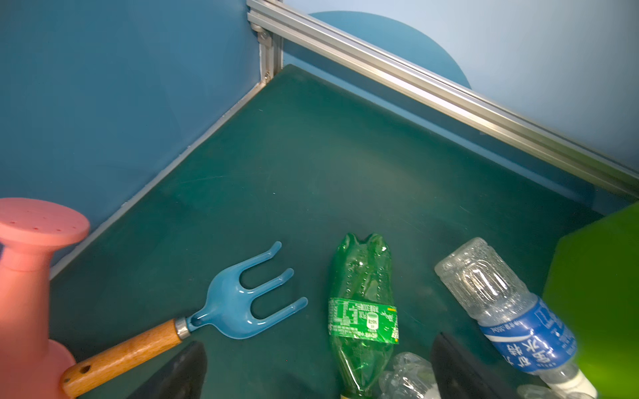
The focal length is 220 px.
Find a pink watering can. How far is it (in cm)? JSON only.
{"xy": [54, 223], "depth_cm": 13.3}
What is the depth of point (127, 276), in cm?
22.7
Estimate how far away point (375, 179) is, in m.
0.337
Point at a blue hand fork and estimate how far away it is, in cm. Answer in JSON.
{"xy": [225, 312], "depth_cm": 21.9}
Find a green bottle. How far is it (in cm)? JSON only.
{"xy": [362, 312], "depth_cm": 21.0}
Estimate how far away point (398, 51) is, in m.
0.352
